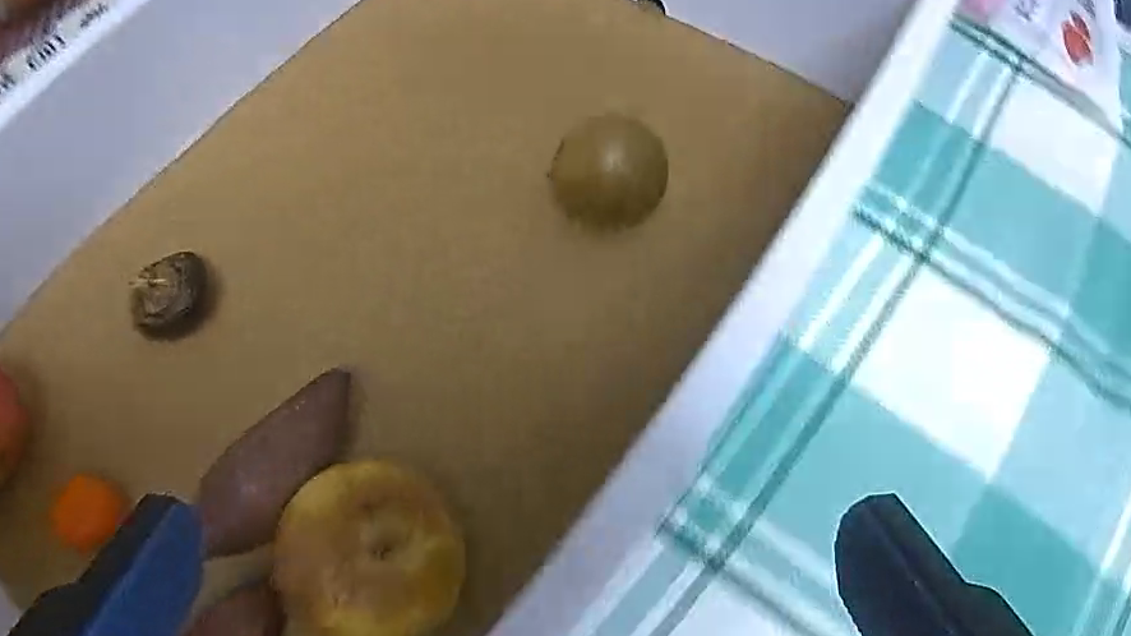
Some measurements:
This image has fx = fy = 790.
(1) If something is placed just left of the larger olive-green round fruit at x=605, y=170 in the picture, is it on the side of the larger olive-green round fruit at x=605, y=170 that faces the brown fruit at x=244, y=493?
Solution: yes
(2) Suppose a bug flipped the camera feed horizontally. Would the larger olive-green round fruit at x=605, y=170 then show up to the left or right of the brown fruit at x=244, y=493?
Solution: left
